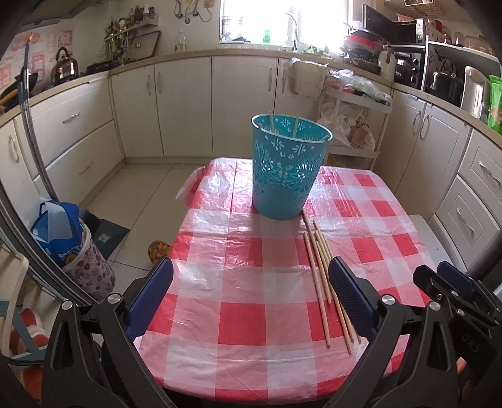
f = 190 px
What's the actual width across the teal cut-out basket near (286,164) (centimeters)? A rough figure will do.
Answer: 11
